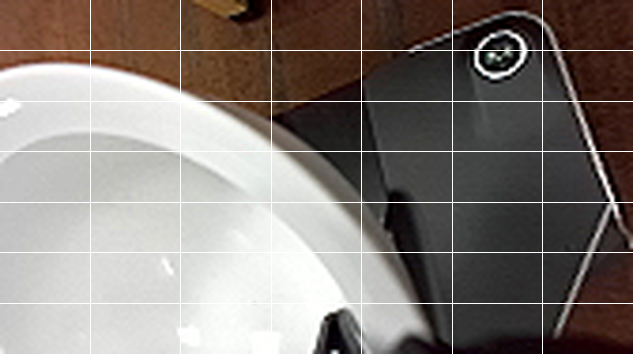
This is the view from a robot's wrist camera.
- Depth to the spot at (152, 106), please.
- 10.5 centimeters
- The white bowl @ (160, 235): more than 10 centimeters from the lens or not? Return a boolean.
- true
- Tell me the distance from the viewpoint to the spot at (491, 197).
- 39.7 centimeters
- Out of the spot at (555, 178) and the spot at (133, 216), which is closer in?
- the spot at (133, 216)
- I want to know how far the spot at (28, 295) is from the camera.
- 15.1 centimeters
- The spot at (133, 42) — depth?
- 117.1 centimeters
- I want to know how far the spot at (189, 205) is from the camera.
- 15.8 centimeters
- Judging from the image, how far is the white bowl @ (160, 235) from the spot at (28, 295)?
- 6.1 centimeters
